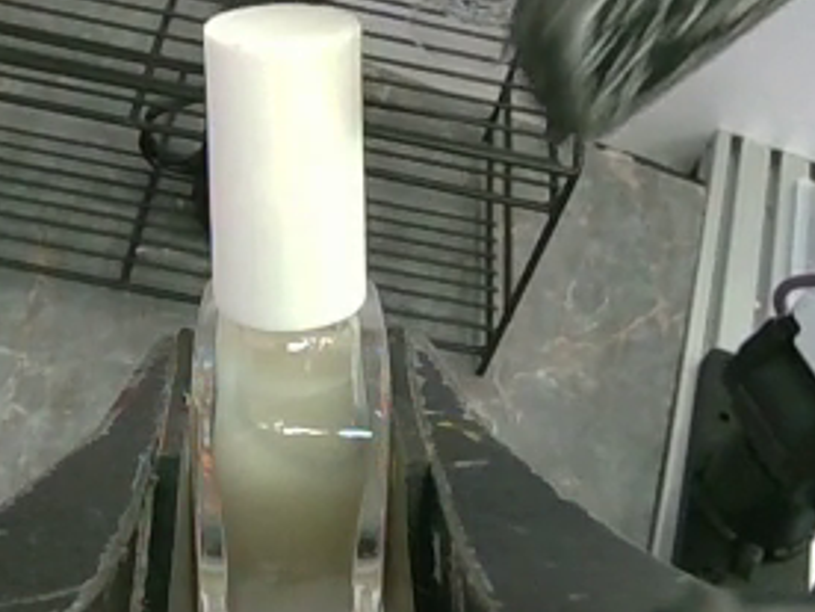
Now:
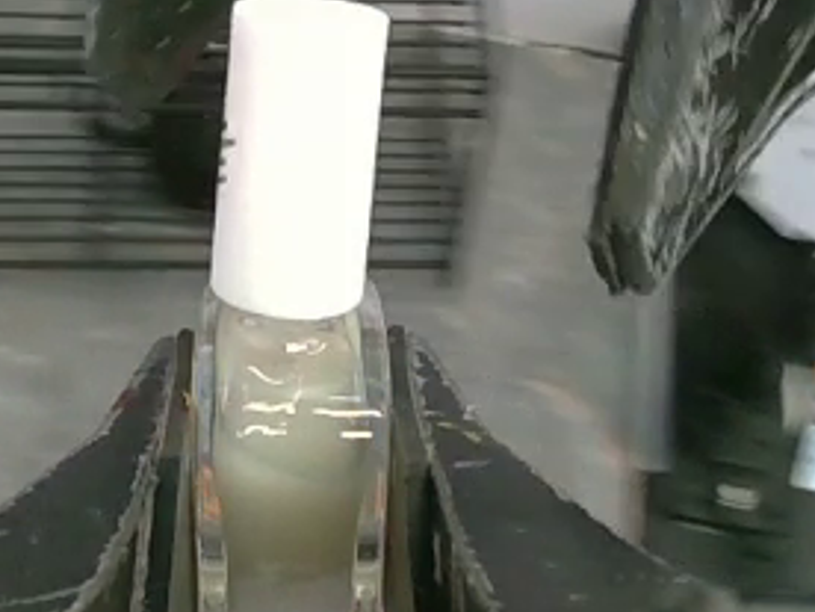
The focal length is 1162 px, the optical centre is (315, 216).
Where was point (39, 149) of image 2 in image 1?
[88, 157]
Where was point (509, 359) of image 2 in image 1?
[529, 459]
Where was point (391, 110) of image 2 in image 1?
[446, 185]
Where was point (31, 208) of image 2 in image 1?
[71, 216]
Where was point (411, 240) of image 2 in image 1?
[448, 320]
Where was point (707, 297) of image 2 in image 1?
[746, 435]
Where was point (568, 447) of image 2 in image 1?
hidden
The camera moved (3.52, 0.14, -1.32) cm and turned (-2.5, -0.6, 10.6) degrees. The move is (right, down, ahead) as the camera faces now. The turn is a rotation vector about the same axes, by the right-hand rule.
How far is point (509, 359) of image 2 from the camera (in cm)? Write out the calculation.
In image 1: (529, 459)
Lens distortion: small
With the camera's turn undone = (529, 459) rotated by (2.5, 0.6, -10.6) degrees = (576, 363)
Shift in x = 576 - 509 = 67 px
Pixels from centre = 576 - 315 = 261 px
Depth = (focal length · move right - pixels from centre · move ahead) / shift = (1162 · 3.52 - 261 · (-1.32)) / 67 = (4090.24 - (-344.52)) / 67 = 4434.76 / 67 = 66.2 cm
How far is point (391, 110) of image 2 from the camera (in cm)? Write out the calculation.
In image 1: (446, 185)
Lens distortion: small
With the camera's turn undone = (446, 185) rotated by (2.5, 0.6, -10.6) degrees = (446, 110)
Shift in x = 446 - 391 = 55 px
Pixels from centre = 446 - 315 = 131 px
Depth = (focal length · move right - pixels from centre · move ahead) / shift = (1162 · 3.52 - 131 · (-1.32)) / 55 = (4090.24 - (-172.92)) / 55 = 4263.16 / 55 = 77.5 cm
